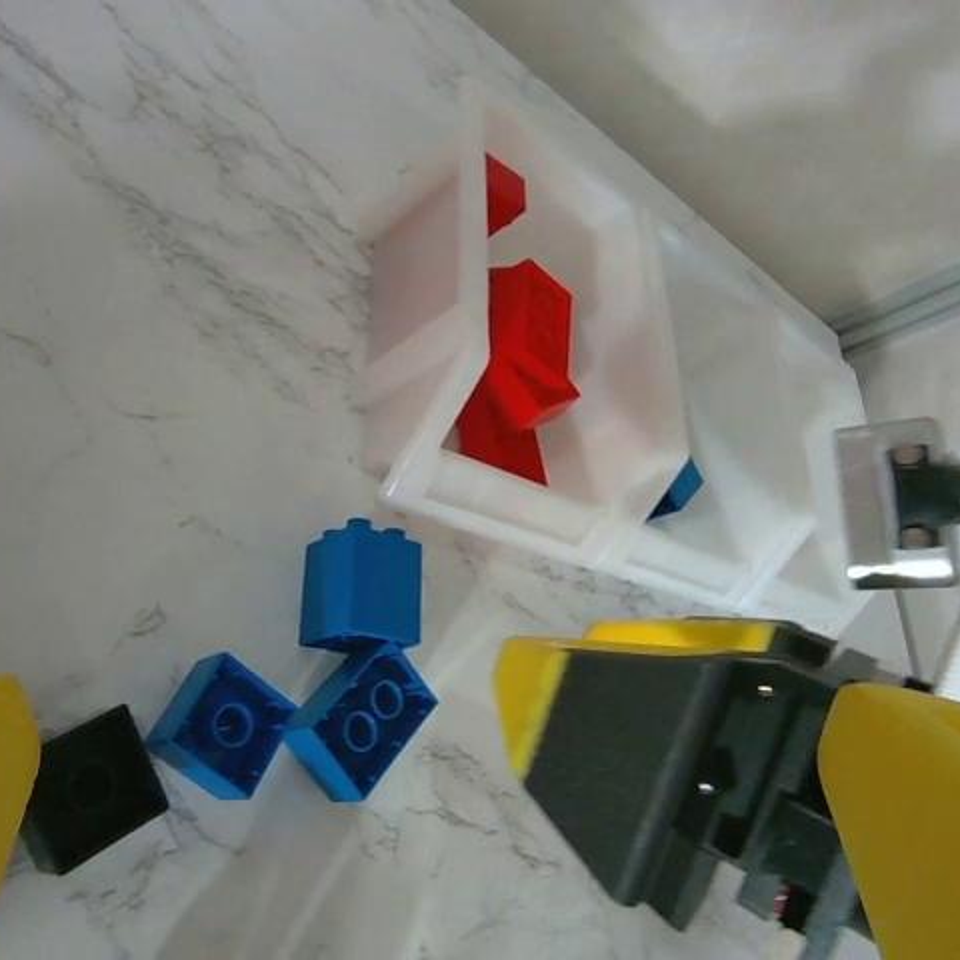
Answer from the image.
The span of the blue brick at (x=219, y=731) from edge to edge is 0.035 m.
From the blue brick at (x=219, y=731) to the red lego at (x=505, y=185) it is 0.251 m.
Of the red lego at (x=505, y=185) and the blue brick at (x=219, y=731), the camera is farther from the red lego.
